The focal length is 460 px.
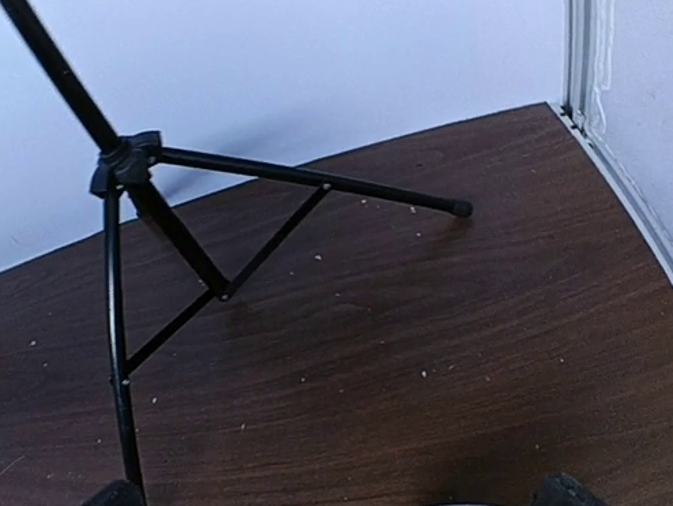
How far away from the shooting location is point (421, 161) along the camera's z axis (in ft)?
1.755

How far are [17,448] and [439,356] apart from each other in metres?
0.494

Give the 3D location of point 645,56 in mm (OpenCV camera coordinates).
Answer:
(322, -207, 379)

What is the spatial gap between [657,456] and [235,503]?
343mm

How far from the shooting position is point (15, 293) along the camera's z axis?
1.996ft

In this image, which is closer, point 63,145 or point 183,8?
point 183,8

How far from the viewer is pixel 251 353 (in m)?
0.432

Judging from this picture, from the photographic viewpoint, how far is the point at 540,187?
463mm

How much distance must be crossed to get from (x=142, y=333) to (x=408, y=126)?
0.408 m

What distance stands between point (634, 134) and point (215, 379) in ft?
1.756

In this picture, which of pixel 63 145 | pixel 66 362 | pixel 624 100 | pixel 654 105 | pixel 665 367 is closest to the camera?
pixel 665 367

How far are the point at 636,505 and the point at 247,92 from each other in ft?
1.836

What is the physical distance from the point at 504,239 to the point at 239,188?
34.1 centimetres

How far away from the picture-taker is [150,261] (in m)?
0.557

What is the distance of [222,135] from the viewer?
0.554m

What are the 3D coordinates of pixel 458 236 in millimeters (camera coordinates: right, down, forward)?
(122, -17, 453)

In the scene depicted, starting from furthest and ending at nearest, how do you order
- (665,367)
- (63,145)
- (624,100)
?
(63,145), (624,100), (665,367)

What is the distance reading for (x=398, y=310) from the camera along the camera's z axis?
0.419m

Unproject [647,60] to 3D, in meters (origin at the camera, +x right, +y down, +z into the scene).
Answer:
(0.325, -0.202, 0.379)

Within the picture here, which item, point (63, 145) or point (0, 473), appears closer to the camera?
point (0, 473)

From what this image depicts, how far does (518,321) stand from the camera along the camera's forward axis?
14.91 inches

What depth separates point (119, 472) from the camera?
0.382 meters
